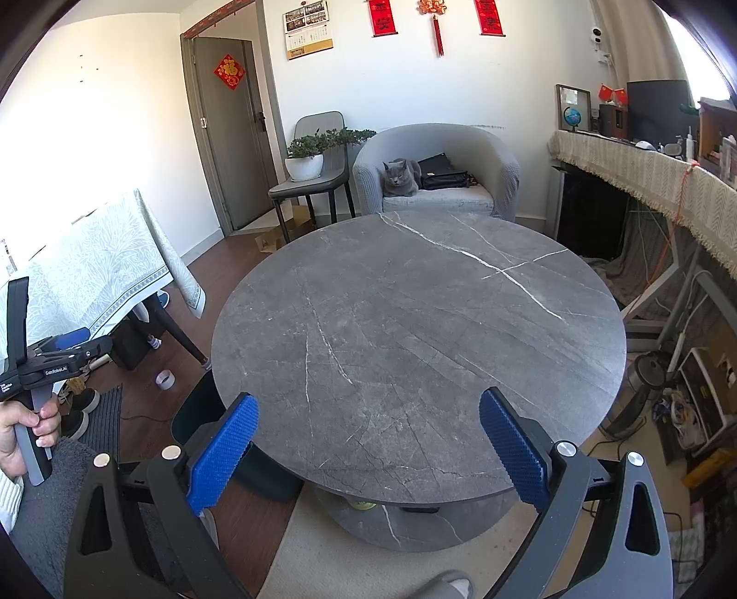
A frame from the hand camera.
Question: Check which of pixel (x=576, y=431) and pixel (x=262, y=512) is farther from the camera.
Answer: pixel (x=262, y=512)

Question: Check which of pixel (x=424, y=246) and pixel (x=184, y=144) is farther from the camera.
Answer: pixel (x=184, y=144)

Question: Check which of pixel (x=554, y=147) and pixel (x=230, y=208) is farther from the camera.
Answer: pixel (x=230, y=208)

